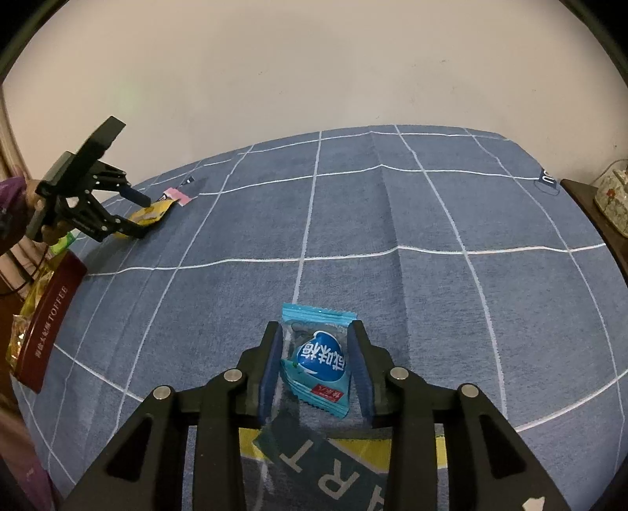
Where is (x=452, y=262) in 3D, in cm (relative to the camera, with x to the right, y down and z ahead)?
(9.8, -0.3, 15.0)

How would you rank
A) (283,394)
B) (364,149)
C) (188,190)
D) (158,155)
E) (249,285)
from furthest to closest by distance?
(158,155)
(188,190)
(364,149)
(249,285)
(283,394)

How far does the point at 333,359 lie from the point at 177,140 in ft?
1.674

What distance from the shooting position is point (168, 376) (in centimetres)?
13.3

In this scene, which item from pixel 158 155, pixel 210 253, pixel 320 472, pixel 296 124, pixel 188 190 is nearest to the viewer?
pixel 320 472

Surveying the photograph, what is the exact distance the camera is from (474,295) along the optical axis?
13.0cm

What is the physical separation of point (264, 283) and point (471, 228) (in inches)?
6.76

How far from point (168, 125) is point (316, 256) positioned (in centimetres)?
45.4

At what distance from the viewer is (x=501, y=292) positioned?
125mm

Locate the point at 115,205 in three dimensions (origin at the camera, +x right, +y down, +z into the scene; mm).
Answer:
(-489, -153, 436)

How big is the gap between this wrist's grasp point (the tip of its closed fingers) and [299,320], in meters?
0.012

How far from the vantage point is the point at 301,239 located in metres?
0.196

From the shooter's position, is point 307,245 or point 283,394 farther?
point 307,245

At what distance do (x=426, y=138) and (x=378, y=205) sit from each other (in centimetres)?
19.7

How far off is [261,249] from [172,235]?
0.447 ft

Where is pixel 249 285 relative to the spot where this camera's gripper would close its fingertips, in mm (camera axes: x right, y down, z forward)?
(-48, -23, 44)

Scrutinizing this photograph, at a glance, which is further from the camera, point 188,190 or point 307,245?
point 188,190

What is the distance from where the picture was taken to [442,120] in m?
0.314

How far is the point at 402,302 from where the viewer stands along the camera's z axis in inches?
5.48

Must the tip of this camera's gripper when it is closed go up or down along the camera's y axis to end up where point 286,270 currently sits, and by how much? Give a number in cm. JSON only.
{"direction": "up", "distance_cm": 3.4}

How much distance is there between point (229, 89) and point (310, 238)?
0.346 meters

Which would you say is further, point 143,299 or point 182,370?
point 143,299

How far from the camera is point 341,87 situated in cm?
30.8

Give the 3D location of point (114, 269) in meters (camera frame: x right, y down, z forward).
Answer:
(-0.263, 0.003, 0.241)

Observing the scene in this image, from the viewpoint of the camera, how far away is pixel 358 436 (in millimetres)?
95

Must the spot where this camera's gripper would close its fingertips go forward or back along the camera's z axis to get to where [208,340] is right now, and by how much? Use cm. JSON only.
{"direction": "forward", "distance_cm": 1.9}

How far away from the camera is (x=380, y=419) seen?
6.6 centimetres
